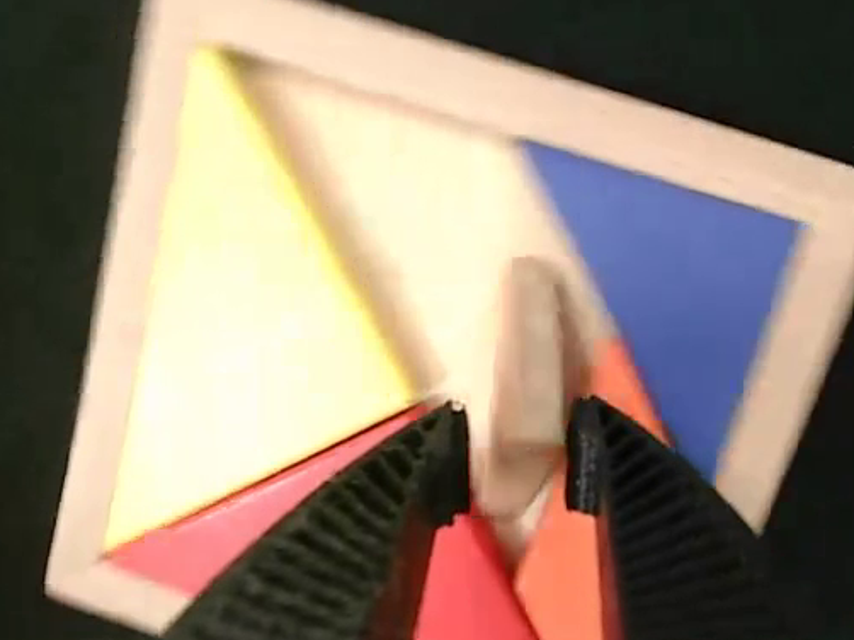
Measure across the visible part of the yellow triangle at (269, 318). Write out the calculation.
Real span ≈ 4.5 cm
Edge pixels: (149, 297), (384, 339)
Apparent span = √((384 - 149)² + (339 - 297)²) = 239 px
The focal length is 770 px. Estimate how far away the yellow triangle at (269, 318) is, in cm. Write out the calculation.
Depth = focal length × real span / apparent span = 770 × 4.5 / 239 = 14.5 cm
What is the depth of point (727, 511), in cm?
10.3
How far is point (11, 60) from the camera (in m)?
0.143
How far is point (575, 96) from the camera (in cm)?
13.1
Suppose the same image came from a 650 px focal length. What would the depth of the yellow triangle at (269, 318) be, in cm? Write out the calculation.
Depth = focal length × real span / apparent span = 650 × 4.5 / 239 = 12.2 cm
